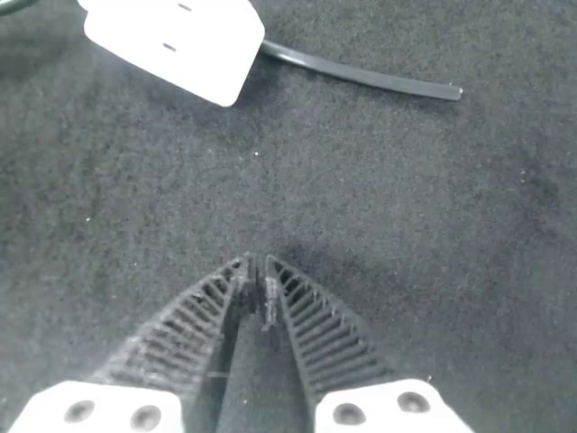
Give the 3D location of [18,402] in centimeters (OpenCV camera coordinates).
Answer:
(-8.2, 6.0, 12.7)

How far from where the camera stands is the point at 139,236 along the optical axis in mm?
133

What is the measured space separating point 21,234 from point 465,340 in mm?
148

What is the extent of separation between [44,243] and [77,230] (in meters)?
0.011

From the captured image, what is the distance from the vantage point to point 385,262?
5.39 inches

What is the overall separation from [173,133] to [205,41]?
34 mm

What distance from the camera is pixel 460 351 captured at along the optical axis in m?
0.135

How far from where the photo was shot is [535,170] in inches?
5.62

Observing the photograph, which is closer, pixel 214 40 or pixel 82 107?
pixel 214 40

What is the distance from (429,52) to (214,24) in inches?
3.03

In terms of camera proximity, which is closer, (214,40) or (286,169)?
(214,40)

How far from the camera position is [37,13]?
0.139 metres

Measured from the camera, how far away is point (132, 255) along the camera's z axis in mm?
133

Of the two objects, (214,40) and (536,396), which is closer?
(214,40)

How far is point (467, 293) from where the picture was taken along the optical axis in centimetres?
13.7

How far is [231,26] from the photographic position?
0.374 ft

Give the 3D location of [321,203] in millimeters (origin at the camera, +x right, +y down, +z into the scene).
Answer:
(13, -3, 138)

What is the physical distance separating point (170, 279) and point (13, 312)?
50mm

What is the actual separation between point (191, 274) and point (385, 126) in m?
0.082

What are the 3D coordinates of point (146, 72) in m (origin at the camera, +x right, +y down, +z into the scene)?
(-0.046, -0.047, 0.139)

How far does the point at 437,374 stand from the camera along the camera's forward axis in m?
0.134
